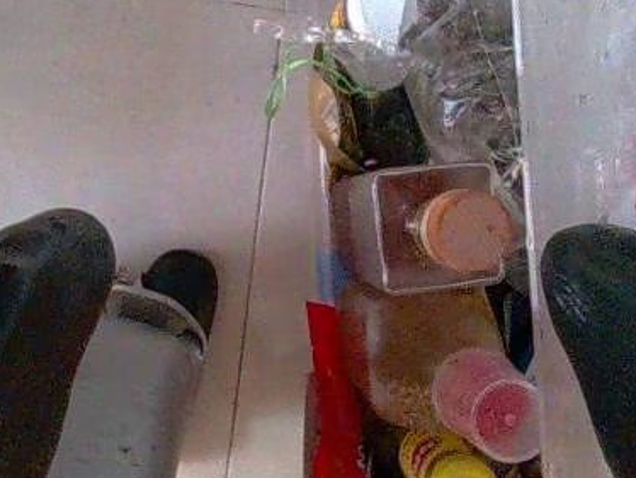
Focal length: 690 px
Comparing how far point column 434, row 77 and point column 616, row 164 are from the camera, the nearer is point column 616, row 164.
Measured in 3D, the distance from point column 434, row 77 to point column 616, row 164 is 0.253 meters.
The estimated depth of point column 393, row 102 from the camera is 0.390 meters.
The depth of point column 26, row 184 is 0.602 meters.
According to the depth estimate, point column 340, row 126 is 0.397 meters from the camera.
